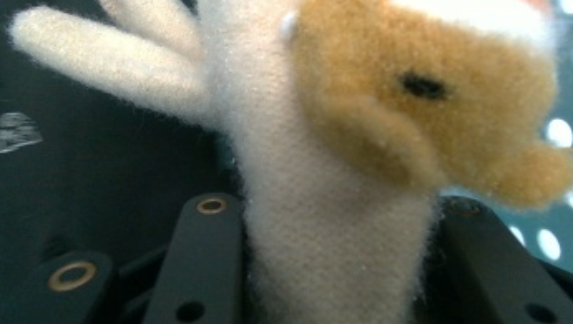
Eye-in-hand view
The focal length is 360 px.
From the camera, how far is the spot at pixel (465, 231)?
Answer:
7.2 centimeters
how far away is the plush toy seen at (333, 178) from the camera in this shot
Answer:
6.6 centimeters
Depth reading at the spot at pixel (45, 120)?
Answer:
12.3 centimeters
Give the depth of the spot at pixel (2, 273) relative to the camera.
Answer:
11.3 centimeters
